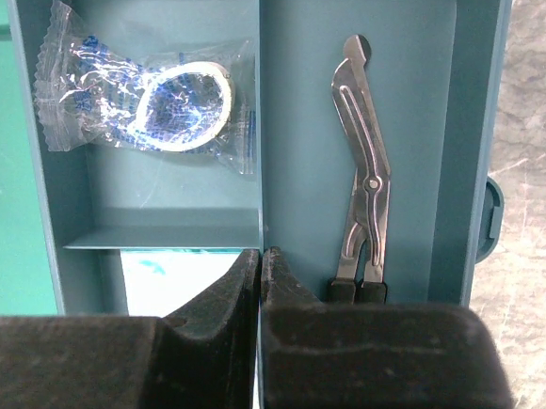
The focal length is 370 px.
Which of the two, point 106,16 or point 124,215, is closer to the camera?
point 106,16

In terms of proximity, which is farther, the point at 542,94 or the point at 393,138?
the point at 542,94

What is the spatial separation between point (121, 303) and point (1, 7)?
0.153 m

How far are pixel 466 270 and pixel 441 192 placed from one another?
0.106 feet

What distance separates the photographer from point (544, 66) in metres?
0.276

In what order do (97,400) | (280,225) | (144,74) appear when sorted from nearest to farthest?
(97,400), (144,74), (280,225)

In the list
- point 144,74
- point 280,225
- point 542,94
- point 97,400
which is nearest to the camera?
point 97,400

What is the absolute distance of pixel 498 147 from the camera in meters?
0.287

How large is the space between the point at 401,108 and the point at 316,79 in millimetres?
35

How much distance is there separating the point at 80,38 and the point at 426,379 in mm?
142

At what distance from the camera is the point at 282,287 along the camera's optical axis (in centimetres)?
9.8

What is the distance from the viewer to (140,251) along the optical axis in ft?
0.514

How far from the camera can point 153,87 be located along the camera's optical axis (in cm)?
12.7

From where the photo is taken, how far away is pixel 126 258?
0.158 m

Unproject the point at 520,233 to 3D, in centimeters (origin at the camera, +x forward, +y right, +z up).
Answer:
(30.1, 20.5, -2.4)

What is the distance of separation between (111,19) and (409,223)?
141mm

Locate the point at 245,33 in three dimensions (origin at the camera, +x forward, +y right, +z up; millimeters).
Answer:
(139, -10, 64)

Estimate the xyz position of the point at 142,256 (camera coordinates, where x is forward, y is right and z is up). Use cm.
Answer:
(15.7, -5.5, -2.2)

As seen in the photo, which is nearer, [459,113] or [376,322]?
[376,322]

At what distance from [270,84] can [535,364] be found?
355 millimetres

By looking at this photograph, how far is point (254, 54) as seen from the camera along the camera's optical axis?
5.34 inches

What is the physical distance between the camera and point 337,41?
13.8 centimetres

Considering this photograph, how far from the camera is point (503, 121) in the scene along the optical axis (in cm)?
28.3
